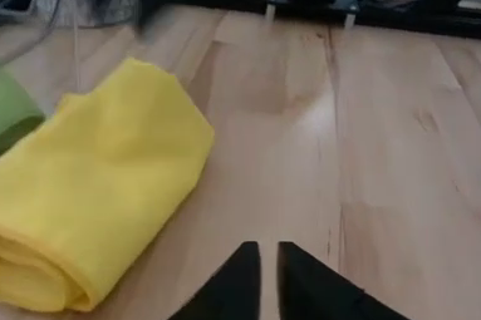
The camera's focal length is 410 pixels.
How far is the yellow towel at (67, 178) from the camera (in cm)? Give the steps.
Real size ≈ 8.1 cm
Endpoints: (29, 134), (136, 257)
Apparent size = sqrt((136 - 29)^2 + (257 - 134)^2) = 163 px
Depth = focal length * real size / apparent size = 410 * 8.1 / 163 = 20.4 cm
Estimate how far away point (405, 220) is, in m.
0.269
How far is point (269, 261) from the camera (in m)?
0.235
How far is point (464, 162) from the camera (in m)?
0.325
